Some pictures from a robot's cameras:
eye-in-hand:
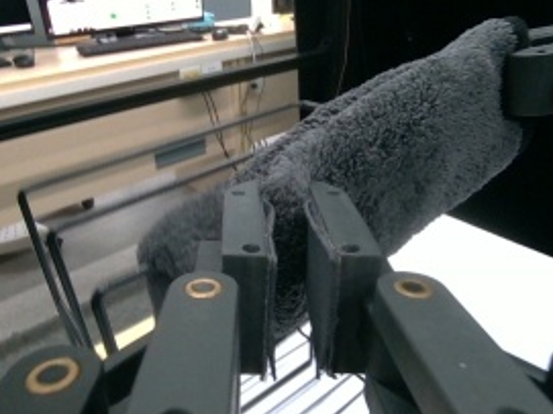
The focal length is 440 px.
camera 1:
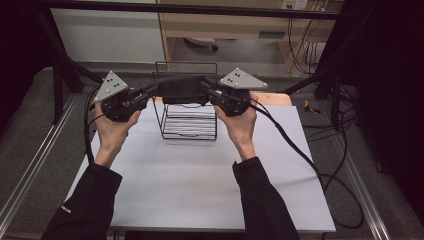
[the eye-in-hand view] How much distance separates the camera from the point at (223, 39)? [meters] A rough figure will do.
1.6m

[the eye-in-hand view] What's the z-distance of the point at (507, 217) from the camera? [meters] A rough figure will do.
1.4m

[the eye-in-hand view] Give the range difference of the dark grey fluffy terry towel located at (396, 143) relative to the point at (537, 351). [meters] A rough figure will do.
-0.3m

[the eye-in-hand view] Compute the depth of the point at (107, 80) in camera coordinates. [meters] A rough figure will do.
1.3m

